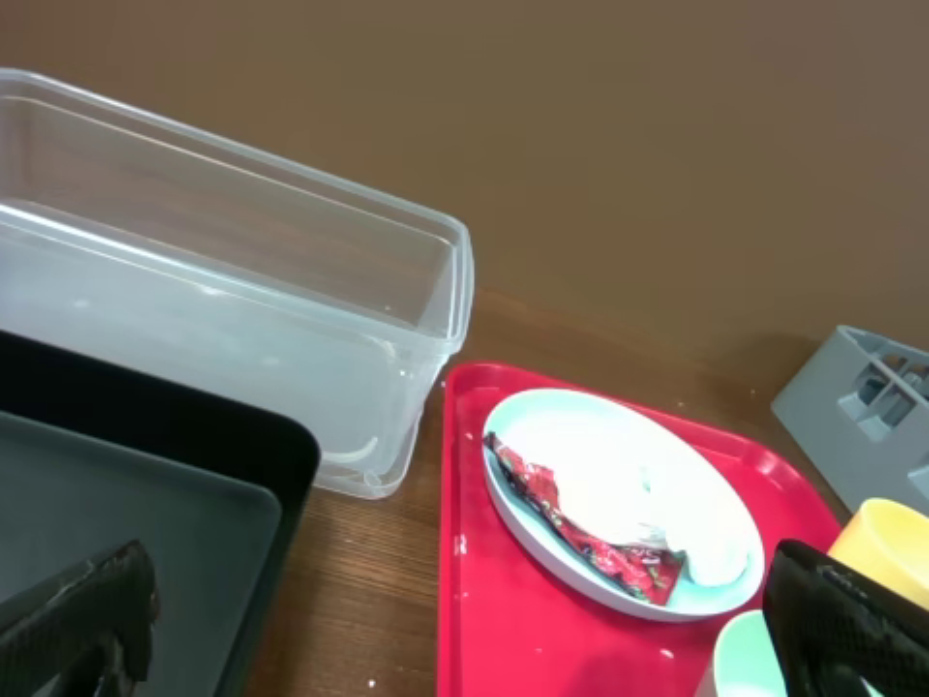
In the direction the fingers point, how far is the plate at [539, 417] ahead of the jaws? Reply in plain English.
Roughly 29.9 cm ahead of the tips.
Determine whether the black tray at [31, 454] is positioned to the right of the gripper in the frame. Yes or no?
no
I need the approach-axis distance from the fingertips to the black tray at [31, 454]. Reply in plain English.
16.2 cm more.
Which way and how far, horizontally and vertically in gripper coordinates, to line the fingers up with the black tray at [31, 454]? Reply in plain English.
Move 19.6 cm to the left and 9.4 cm down.
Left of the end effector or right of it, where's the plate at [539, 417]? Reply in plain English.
Should be right.
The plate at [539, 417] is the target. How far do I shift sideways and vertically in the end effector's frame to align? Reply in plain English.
To line the gripper up with the plate at [539, 417] in its own frame, it should move 5.1 cm to the right and 16.0 cm down.
